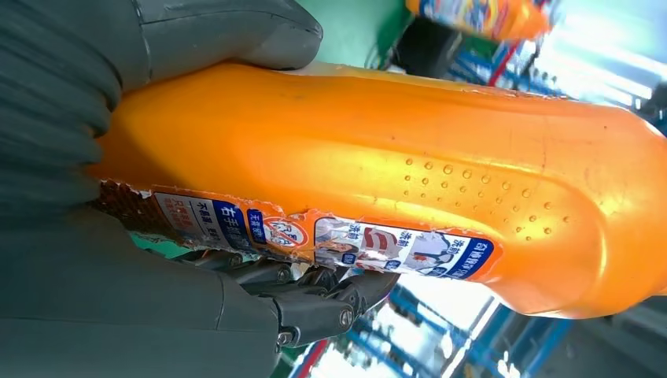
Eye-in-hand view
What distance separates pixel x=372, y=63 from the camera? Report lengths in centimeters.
71.5 centimetres

